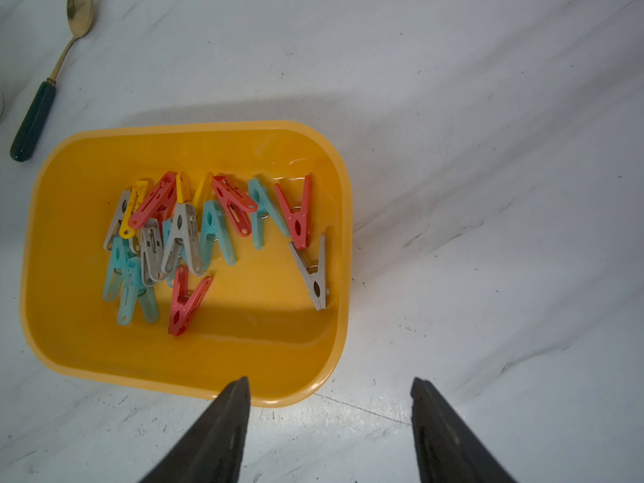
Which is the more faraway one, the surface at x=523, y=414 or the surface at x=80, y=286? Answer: surface at x=80, y=286
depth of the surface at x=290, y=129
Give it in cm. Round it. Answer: 17
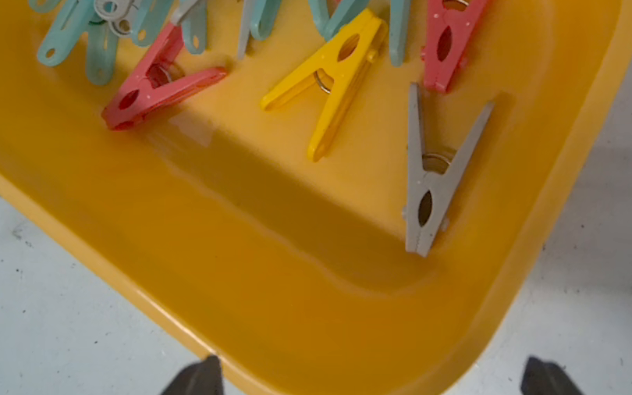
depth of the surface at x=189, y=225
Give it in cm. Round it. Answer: 20
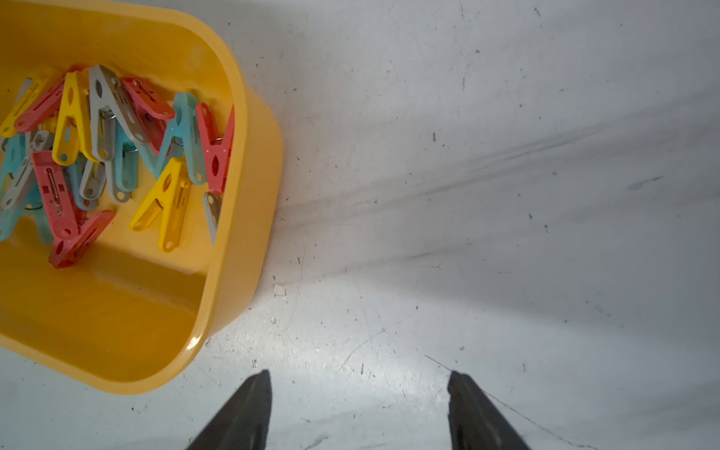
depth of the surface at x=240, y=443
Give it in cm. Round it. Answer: 7
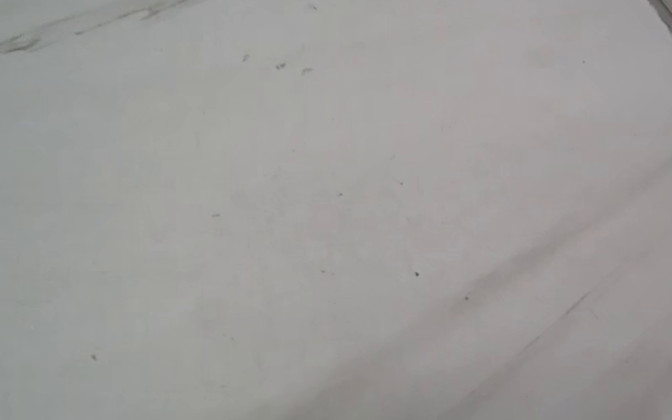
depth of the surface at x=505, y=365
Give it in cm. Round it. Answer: 17
